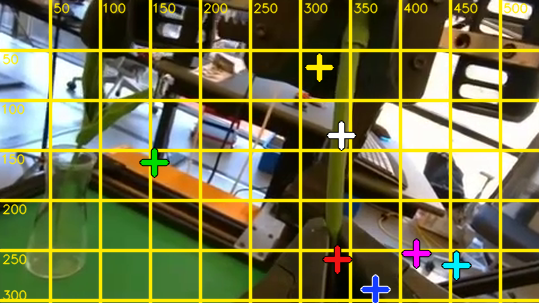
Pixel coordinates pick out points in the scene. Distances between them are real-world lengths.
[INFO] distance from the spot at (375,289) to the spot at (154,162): 694 millimetres
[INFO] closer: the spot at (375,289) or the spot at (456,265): The spot at (375,289)
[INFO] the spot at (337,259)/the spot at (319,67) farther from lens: The spot at (319,67)
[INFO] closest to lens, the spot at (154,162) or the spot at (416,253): The spot at (154,162)
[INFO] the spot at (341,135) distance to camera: 104 millimetres
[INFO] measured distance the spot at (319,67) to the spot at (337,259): 84 millimetres
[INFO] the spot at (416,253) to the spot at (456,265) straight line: 285 millimetres
